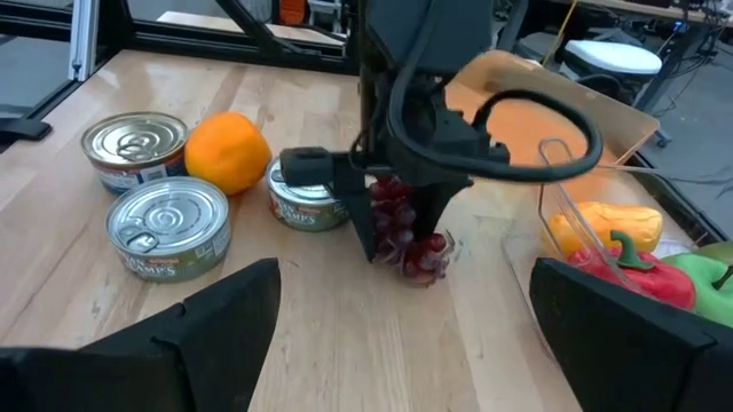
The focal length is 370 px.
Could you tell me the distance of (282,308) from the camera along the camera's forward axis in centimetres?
27.4

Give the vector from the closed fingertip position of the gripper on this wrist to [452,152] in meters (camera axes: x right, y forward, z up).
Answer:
(0.039, 0.107, 0.051)

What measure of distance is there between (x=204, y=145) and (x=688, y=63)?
10.139 ft

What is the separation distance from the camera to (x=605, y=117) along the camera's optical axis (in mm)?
527

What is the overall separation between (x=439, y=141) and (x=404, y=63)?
49mm

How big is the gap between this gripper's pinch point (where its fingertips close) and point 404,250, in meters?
0.20

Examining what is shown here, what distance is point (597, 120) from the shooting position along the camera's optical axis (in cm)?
53.7

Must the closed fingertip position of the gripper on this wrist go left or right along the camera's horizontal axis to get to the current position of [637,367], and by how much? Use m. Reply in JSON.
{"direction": "right", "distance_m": 0.039}

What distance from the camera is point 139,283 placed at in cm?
27.1

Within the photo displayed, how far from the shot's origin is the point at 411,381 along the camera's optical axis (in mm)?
249

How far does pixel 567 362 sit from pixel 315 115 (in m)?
0.44

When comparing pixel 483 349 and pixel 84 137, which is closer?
pixel 483 349

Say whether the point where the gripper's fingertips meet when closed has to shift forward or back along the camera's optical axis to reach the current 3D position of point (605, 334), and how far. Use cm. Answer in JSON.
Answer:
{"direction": "back", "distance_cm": 3.3}

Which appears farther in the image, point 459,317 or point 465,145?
point 459,317

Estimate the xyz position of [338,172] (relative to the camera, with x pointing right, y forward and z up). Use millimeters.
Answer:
(-22, 278, 26)

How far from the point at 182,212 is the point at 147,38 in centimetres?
39.5

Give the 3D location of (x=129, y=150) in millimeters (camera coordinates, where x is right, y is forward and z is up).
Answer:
(-206, 318, 49)

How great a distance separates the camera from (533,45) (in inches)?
98.31

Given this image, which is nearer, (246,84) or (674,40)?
(246,84)

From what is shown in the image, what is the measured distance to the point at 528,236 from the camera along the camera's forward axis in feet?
1.22

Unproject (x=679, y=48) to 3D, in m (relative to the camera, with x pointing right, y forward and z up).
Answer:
(1.926, 2.270, 0.985)

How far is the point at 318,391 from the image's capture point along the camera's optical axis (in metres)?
0.23

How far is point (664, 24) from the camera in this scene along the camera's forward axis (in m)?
2.37

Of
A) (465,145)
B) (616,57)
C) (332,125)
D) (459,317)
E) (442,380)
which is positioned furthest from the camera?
(616,57)

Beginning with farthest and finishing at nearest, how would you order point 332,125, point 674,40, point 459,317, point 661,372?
1. point 674,40
2. point 332,125
3. point 459,317
4. point 661,372

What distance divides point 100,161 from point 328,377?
0.25 m

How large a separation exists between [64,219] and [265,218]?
16.1 centimetres
